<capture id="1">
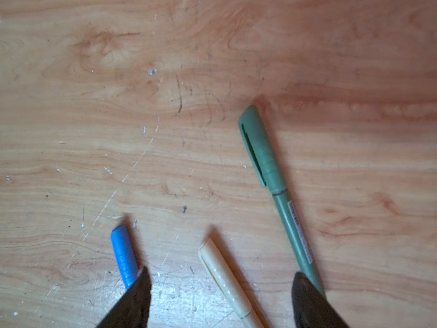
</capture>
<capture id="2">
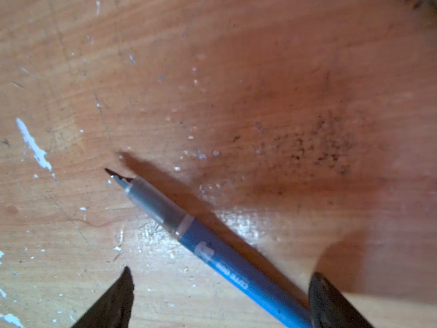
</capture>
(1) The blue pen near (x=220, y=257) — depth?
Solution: 97 millimeters.
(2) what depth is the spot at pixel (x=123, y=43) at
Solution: 89 millimeters.
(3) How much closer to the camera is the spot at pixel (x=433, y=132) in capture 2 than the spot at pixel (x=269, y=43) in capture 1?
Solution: 86 millimeters.
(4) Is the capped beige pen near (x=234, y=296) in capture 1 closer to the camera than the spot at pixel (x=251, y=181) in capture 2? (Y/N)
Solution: N.
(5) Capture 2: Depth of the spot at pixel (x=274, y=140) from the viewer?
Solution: 86 millimeters.
